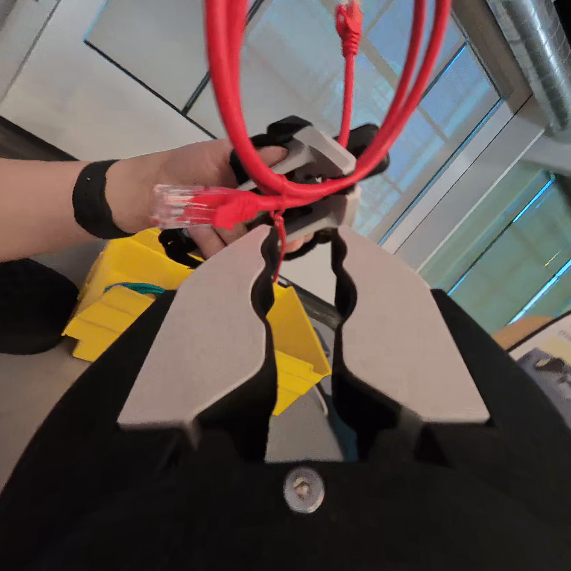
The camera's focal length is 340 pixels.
How far is the spot at x=503, y=109 from where the picture was taken, in m? Number only.

3.07

Can you tell me which is farther away, the spot at x=499, y=164 or the spot at x=33, y=367?

spot at x=499, y=164

How far away does the spot at x=103, y=206 sit from the point where this was shot, in m? Number only.

0.26

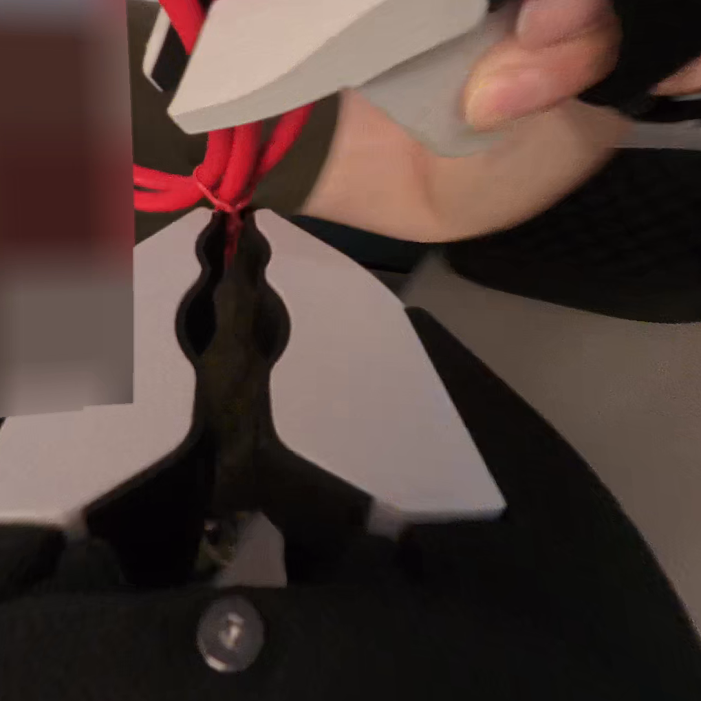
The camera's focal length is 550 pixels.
How far is the spot at x=110, y=510 from where the picture was taken, in m? Number only.

0.07

Can you tell me which is farther away, the spot at x=668, y=241 or the spot at x=580, y=506?

spot at x=668, y=241

How far away does the spot at x=488, y=239 sit from the point where this was shot, in m? Number only.

0.40

